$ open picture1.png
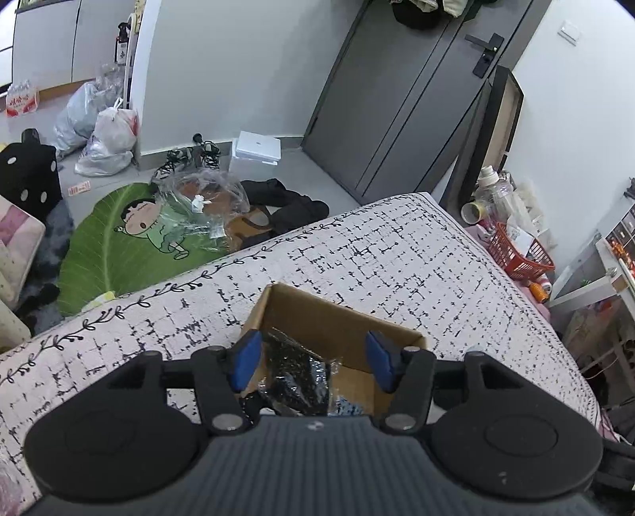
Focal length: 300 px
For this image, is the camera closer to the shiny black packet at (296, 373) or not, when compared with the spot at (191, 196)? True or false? true
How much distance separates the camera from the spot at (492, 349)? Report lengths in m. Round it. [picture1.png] approximately 0.41 m
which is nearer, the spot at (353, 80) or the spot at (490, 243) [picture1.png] the spot at (490, 243)
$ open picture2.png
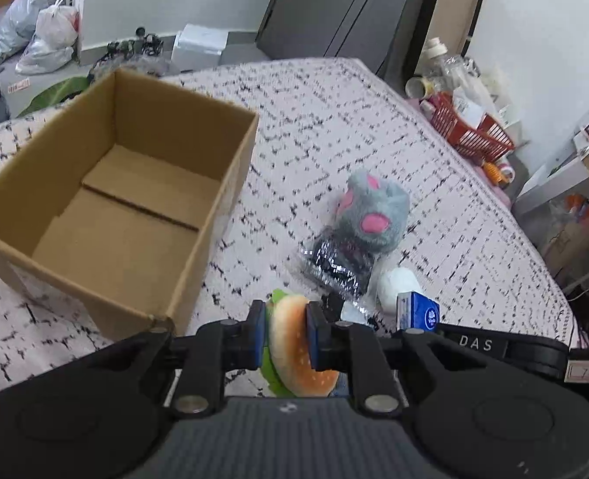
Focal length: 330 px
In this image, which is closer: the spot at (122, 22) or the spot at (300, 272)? the spot at (300, 272)
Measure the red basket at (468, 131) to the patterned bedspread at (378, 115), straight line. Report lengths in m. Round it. approximately 0.21 m
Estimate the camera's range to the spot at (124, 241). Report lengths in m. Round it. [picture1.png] approximately 0.80 m
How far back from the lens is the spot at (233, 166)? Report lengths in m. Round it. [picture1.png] approximately 1.12 m
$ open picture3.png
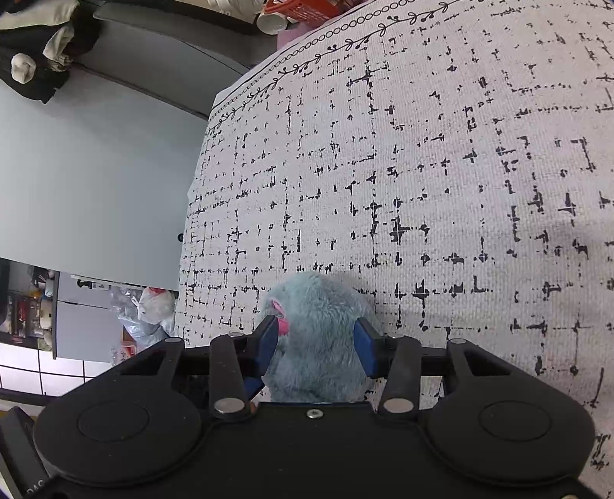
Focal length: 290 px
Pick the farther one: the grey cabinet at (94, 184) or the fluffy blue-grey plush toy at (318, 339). the grey cabinet
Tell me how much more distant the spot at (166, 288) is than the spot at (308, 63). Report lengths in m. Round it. approximately 0.98 m
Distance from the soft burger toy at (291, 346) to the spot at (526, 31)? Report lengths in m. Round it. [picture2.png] approximately 1.12 m
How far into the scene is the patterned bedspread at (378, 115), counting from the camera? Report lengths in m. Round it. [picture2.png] approximately 0.51 m
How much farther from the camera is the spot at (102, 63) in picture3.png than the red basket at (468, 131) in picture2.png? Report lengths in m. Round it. 0.29 m
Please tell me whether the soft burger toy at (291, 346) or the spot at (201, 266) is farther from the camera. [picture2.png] the spot at (201, 266)
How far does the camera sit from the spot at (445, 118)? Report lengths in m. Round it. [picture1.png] approximately 0.99 m
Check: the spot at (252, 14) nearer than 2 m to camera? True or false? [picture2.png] true
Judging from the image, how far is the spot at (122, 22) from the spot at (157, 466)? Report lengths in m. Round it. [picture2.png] approximately 1.42 m
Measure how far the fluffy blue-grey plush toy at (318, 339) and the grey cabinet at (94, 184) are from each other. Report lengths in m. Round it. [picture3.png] approximately 1.30 m
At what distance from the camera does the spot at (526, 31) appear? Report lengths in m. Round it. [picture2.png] approximately 0.65 m
